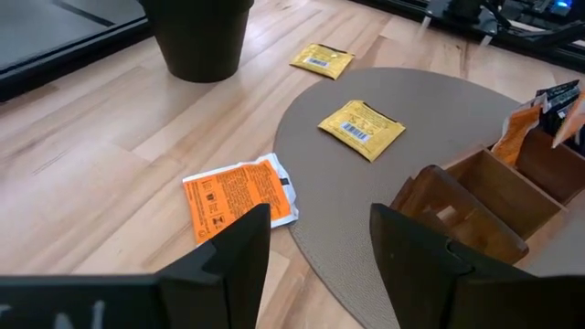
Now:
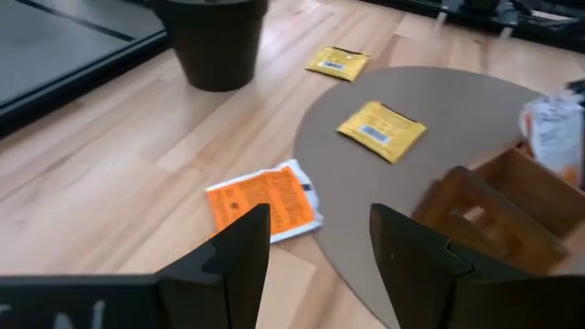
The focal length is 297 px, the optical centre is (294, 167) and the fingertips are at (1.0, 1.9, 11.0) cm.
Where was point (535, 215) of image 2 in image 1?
[500, 215]
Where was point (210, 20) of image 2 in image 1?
[194, 10]
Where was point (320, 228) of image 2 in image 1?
[295, 222]
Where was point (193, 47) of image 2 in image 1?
[176, 36]
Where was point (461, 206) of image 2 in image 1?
[433, 205]
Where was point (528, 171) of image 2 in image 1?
[497, 172]
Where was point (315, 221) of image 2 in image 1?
[291, 215]
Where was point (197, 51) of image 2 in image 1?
[180, 41]
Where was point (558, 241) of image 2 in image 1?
[521, 240]
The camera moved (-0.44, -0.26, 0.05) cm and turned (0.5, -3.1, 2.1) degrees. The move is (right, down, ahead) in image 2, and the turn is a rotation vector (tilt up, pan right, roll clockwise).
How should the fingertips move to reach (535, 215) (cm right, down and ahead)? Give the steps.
In image 1: (500, 215)
Lens distortion: small
With the camera's turn undone = (500, 215) rotated by (-0.5, 3.1, -2.1) degrees = (527, 211)
Disparity in x = 527 − 535 = -8 px, too small to triangulate
Depth ≈ 22.7 cm
Right of the camera ≈ 18.7 cm
Down from the camera ≈ 3.7 cm
Offset = (right, down, depth) − fingertips = (18.7, 3.7, 22.7) − (1.0, 1.9, 11.0) = (17.7, 1.8, 11.7) cm
Between the fingers? no
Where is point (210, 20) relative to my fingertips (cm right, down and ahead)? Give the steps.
In image 1: (194, 10)
Lens distortion: small
With the camera's turn undone = (194, 10) rotated by (-0.5, 3.1, -2.1) degrees = (207, 19)
Disparity in x = 207 − 210 = -3 px, too small to triangulate
Depth ≈ 25.9 cm
Right of the camera = (x − centre x) × depth ÷ focal length = (210 − 294) × 25.9 ÷ 297 = -7.3 cm
Down from the camera = (y − centre y) × depth ÷ focal length = (20 − 167) × 25.9 ÷ 297 = -12.8 cm
Offset = (right, down, depth) − fingertips = (-7.3, -12.8, 25.9) − (1.0, 1.9, 11.0) = (-8.3, -14.7, 14.9) cm
Between the fingers? no
